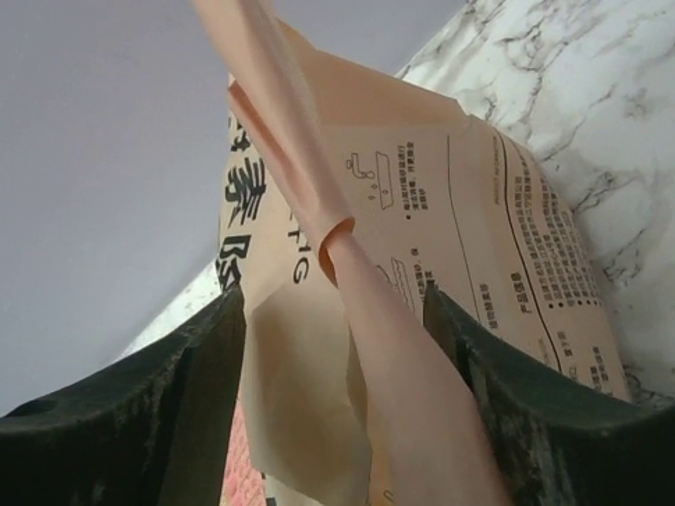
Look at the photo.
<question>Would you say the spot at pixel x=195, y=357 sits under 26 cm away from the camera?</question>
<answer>Yes</answer>
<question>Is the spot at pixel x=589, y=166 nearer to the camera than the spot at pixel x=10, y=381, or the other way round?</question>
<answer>The spot at pixel x=589, y=166, by the look of it.</answer>
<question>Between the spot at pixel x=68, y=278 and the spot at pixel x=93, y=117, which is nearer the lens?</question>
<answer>The spot at pixel x=93, y=117, I think.</answer>
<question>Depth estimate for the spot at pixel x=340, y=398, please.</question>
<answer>It's 12.6 cm away.</answer>
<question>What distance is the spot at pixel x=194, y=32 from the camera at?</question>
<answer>Its depth is about 38.8 cm.</answer>
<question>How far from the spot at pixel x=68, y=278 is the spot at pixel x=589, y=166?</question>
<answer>It's about 54.2 cm.</answer>
